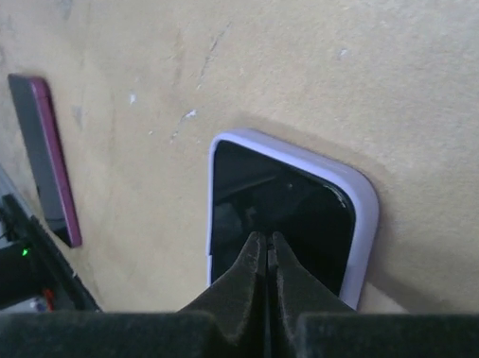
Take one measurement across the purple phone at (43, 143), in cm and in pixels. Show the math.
Actual size ≈ 14.2 cm
Endpoints: (25, 76), (70, 245)
Apparent size = sqrt((70 - 25)^2 + (245 - 76)^2) = 175 px
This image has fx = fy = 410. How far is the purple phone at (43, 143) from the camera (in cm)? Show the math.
Distance = focal length * actual size / apparent size = 410 * 14.2 / 175 = 33.3 cm
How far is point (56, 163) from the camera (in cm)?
32.4
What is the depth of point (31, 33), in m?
0.302
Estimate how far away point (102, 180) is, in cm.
28.6
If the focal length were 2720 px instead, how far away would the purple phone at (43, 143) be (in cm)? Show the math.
Distance = focal length * actual size / apparent size = 2720 * 14.2 / 175 = 220.7 cm
